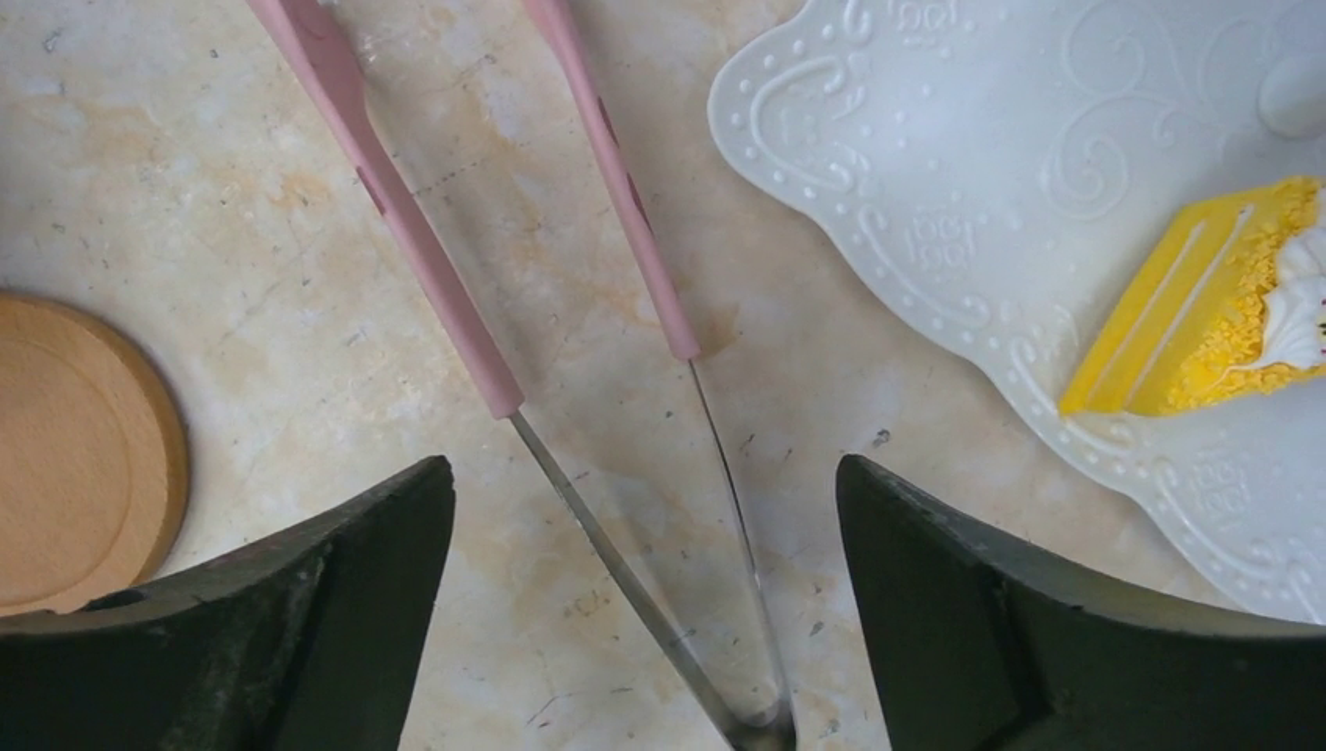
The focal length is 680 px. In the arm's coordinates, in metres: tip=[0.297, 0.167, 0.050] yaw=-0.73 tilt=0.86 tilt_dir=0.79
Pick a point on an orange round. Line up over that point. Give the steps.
Orange round: at (94, 452)
Going straight down, the gripper lands at: (639, 453)
Error right in the picture ≈ -0.141 m
Error up in the picture ≈ 0.000 m
Picture right, in the arm's axes = (cos(yaw), sin(yaw)) = (cos(-0.73), sin(-0.73)) = (0.745, -0.667)
Picture up, in the arm's axes = (-sin(yaw), cos(yaw)) = (0.667, 0.745)
Move = error right × picture right + error up × picture up = -0.141 × (0.745, -0.667) + 0.000 × (0.667, 0.745) = (-0.105, 0.094) m
Target = tip + move = (0.297, 0.167) + (-0.105, 0.094) = (0.192, 0.261) m
Distance to move = √((-0.105)² + 0.094²) = 0.141 m
Lined up to begin with (within 0.02 m)? 0.141 ≥ 0.02, so no
